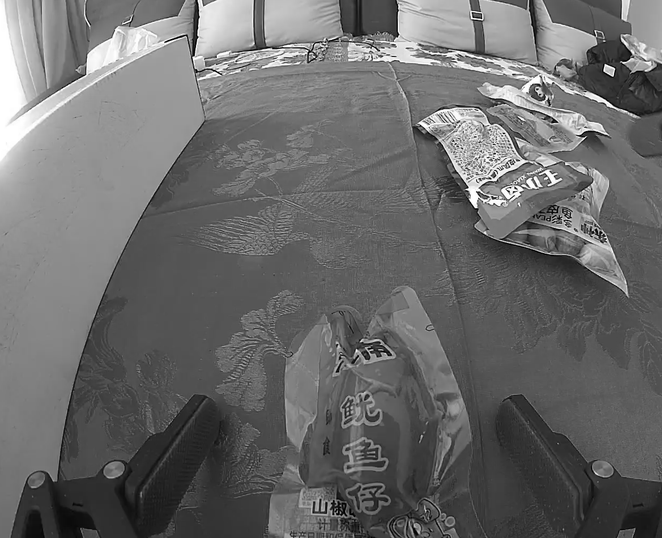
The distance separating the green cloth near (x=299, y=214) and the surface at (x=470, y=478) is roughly 6 inches.
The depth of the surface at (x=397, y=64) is 17 inches.
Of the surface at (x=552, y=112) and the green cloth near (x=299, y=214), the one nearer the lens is the green cloth near (x=299, y=214).
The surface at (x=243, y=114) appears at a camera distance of 12 inches.
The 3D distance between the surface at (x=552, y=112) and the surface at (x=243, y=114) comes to 13 inches.
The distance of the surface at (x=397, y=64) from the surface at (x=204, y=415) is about 20 inches.
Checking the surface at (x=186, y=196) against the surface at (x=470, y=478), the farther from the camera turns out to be the surface at (x=186, y=196).
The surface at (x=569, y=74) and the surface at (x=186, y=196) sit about 51 inches from each other.
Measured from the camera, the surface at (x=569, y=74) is 31 inches away.
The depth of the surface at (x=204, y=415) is 4 inches.
